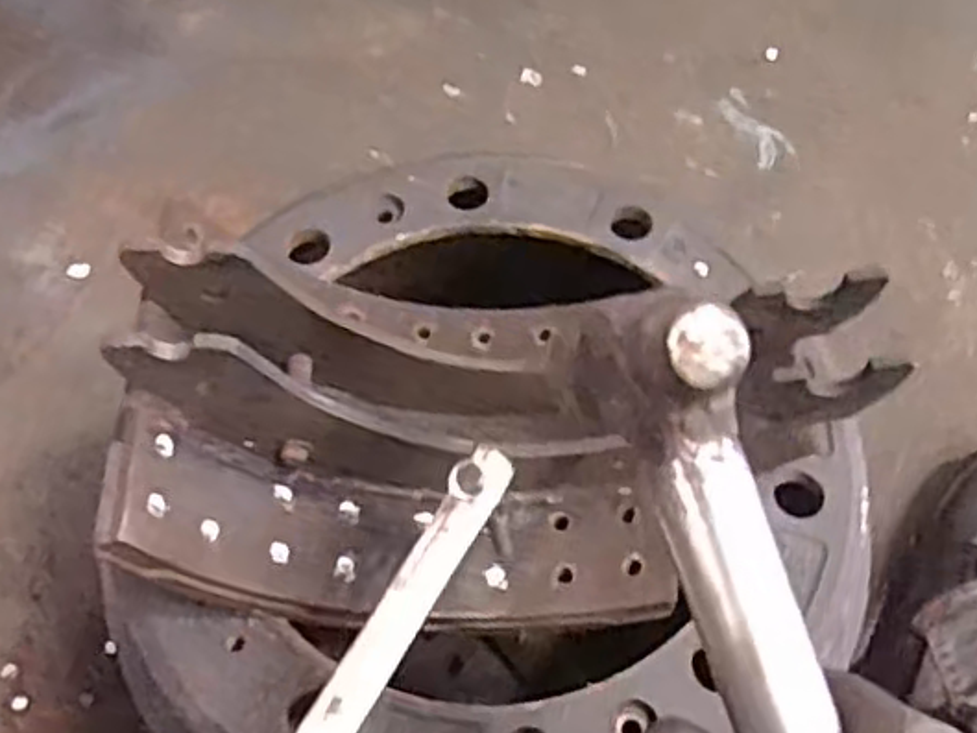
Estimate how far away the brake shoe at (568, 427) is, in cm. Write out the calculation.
Opposite edges: (105, 350), (902, 381)
Actual size across the line of sight ≈ 39.8 cm
Size in the image = √((902 − 105)² + (381 − 350)²) = 798 px
Focal length ≈ 1110 px
Depth = focal length × actual size ÷ size in the image = 1110 × 39.8 ÷ 798 = 55.4 cm
